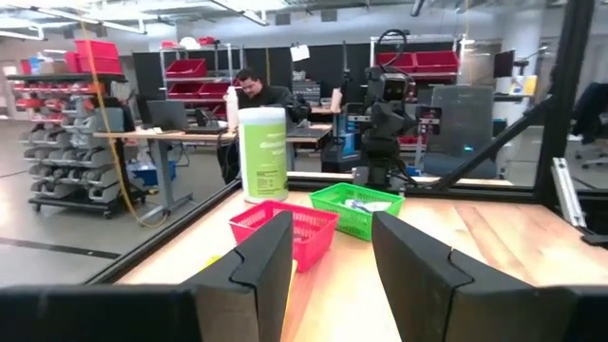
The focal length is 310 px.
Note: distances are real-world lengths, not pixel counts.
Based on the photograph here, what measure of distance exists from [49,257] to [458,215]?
260.3 cm

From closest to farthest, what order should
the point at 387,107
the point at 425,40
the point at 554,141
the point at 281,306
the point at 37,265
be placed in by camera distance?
the point at 281,306
the point at 387,107
the point at 554,141
the point at 37,265
the point at 425,40

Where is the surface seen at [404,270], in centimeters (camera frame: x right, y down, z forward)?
(2.5, 2.5, 7.9)

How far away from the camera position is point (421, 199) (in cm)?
72.1

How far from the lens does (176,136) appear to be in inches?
88.52

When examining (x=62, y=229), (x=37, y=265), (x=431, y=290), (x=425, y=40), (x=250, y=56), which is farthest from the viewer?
(x=250, y=56)

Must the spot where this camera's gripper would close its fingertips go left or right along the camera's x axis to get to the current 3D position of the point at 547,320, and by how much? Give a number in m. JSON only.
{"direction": "right", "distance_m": 0.020}

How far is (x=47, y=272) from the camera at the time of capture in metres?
1.94

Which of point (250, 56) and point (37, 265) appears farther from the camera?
point (250, 56)

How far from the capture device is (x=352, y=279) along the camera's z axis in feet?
1.40

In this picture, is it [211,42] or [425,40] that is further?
[211,42]

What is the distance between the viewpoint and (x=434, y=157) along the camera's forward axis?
8.898 ft

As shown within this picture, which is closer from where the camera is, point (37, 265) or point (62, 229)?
point (37, 265)

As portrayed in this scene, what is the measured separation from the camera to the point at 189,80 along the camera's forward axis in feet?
14.76

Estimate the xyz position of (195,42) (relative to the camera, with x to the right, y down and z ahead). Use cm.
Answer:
(-170.4, -201.6, 468.3)

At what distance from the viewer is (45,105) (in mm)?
2629

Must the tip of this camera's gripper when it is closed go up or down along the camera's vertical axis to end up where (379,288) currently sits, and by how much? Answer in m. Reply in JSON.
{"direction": "down", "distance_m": 0.133}

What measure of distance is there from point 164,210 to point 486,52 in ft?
13.38

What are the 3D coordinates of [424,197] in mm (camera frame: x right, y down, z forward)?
(281, 56, 734)

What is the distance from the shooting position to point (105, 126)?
8.148 ft

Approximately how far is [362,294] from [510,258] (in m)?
0.26

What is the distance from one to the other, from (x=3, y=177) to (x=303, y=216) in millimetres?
4889

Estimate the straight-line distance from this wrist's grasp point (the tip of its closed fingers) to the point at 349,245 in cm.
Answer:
42.9

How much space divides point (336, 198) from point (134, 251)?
0.38 meters

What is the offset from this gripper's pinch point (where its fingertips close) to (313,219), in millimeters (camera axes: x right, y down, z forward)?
(3, 60, 416)

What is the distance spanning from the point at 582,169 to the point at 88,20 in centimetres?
706.2

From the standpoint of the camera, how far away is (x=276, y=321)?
8.0cm
